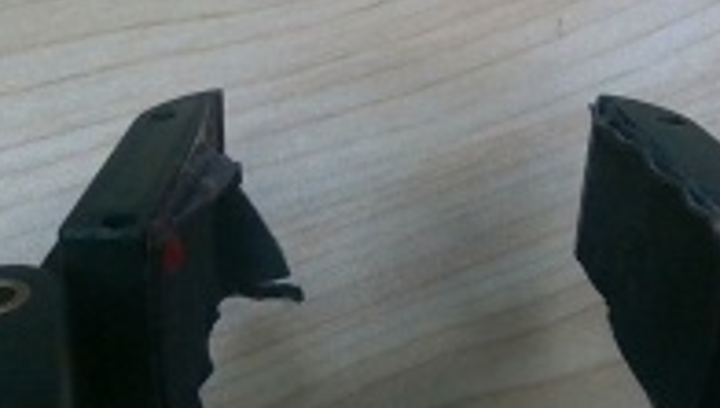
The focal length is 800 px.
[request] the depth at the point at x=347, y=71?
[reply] 0.139 meters
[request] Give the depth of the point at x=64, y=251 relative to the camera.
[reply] 0.073 meters
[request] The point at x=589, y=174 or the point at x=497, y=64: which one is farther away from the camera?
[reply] The point at x=497, y=64
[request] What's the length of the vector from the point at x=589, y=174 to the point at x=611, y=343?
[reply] 0.038 meters
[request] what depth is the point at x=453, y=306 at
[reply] 0.126 meters
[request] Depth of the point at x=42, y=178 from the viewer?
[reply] 0.132 meters
